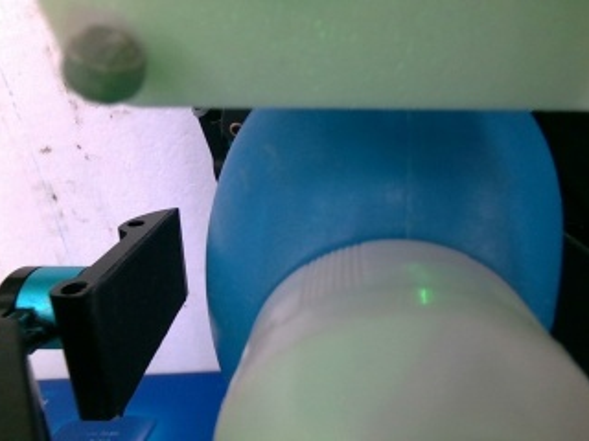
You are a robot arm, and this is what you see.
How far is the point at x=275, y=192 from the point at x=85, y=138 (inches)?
about 9.2 inches

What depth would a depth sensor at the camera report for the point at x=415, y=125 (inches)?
about 2.6 inches

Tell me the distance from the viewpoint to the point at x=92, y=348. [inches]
about 2.9 inches

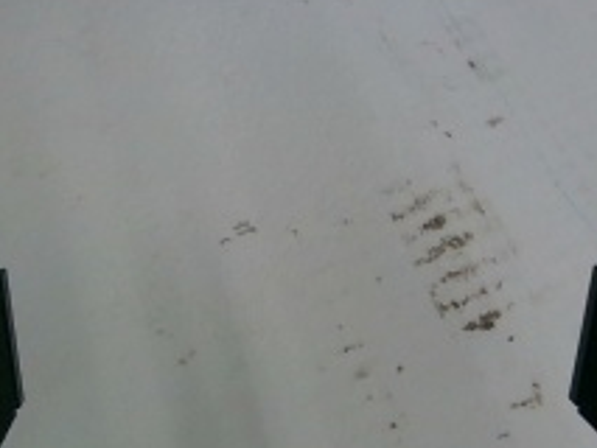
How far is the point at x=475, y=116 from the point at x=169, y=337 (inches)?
about 6.7 inches

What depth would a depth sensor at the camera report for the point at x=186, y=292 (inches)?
about 9.5 inches

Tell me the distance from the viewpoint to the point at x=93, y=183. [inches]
about 10.1 inches

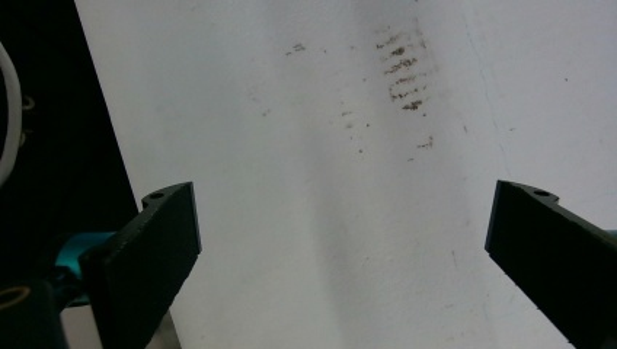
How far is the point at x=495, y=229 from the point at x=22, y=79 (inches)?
about 17.7 inches

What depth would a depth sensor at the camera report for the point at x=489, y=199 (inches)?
about 10.2 inches

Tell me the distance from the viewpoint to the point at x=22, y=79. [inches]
about 13.2 inches

